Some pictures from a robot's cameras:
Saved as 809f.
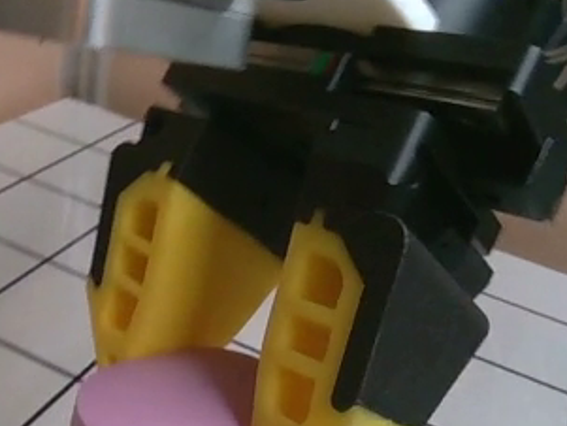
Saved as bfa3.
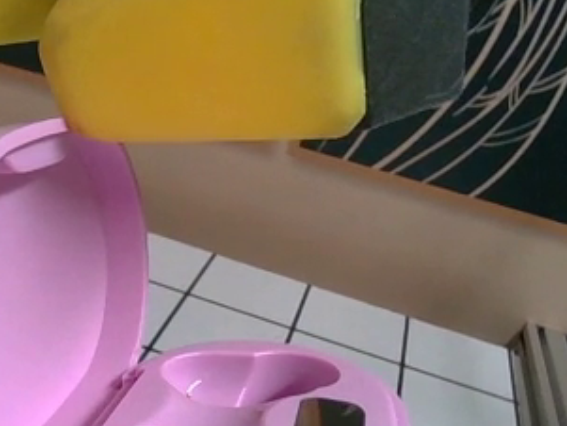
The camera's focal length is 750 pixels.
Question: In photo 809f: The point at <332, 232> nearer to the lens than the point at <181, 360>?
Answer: yes

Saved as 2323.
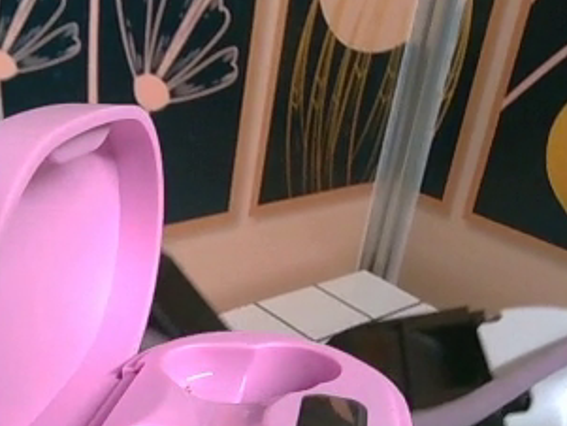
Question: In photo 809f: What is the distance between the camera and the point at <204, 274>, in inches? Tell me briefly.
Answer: Looks like 7.4 inches.

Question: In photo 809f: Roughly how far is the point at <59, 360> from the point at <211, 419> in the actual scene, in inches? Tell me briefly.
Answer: About 13.4 inches, straight-line.

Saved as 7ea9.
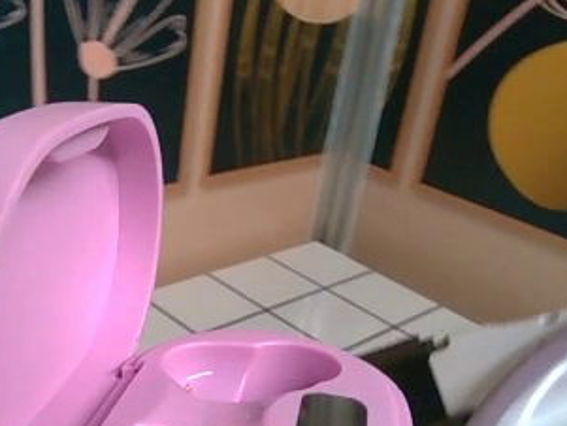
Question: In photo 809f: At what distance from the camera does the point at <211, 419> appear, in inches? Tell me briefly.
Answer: It's roughly 6.3 inches from the lens.

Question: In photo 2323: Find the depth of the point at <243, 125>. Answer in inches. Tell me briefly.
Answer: The depth is 30.6 inches.

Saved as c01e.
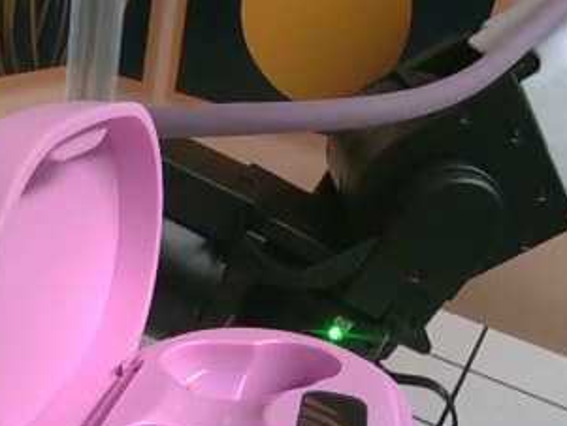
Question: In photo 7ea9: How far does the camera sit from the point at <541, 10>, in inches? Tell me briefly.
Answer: It's roughly 32.7 inches from the lens.

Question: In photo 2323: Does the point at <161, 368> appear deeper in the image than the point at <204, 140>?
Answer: no

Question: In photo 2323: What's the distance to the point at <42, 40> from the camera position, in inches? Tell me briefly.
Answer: That's 23.0 inches.

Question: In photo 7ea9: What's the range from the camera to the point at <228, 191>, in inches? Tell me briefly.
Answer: Depth: 34.3 inches.

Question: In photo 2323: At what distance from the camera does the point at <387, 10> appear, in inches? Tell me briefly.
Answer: Close to 34.6 inches.

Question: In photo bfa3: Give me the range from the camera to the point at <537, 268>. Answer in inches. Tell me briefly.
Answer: The depth is 30.3 inches.

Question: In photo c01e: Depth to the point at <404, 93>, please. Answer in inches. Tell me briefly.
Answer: The depth is 8.9 inches.

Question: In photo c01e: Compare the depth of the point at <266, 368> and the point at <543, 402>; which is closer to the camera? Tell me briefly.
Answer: The point at <266, 368> sits closer.

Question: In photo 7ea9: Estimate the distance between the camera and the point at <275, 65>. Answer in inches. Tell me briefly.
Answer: I'd estimate 33.8 inches.

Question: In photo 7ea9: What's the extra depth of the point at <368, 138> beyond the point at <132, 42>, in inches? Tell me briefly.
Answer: by 11.2 inches

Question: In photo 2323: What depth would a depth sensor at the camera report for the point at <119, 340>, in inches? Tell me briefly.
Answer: Estimated at 4.4 inches.

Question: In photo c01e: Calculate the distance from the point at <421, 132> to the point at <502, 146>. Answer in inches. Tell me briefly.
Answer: Somewhere around 1.0 inches.

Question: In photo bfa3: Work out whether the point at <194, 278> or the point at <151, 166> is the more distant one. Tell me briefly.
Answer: The point at <151, 166> sits farther back.

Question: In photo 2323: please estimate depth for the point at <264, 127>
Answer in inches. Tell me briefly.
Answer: Around 31.4 inches.

